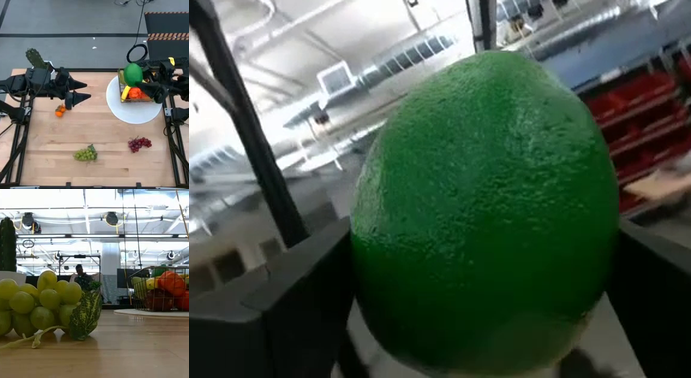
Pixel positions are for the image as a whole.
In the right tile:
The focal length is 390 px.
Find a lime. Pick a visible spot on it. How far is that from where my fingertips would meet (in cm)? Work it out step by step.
Where the fingertips would meet: pixel (475, 229), depth ≈ 10.9 cm
Lime: pixel (484, 210), depth ≈ 7.7 cm
Forward = object depth - fingertip depth = 7.7 - 10.9 = -3.2 cm
Right of the fingertips ≈ -0.1 cm
Down from the fingertips ≈ -0.9 cm
Straight-line distance = sqrt(forward^2 + right^2 + down^2) = sqrt((-3.2)^2 + (-0.1)^2 + (-0.9)^2) = 3.3 cm
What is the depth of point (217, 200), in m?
4.730
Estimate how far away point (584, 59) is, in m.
4.737
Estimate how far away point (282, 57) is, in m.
3.685
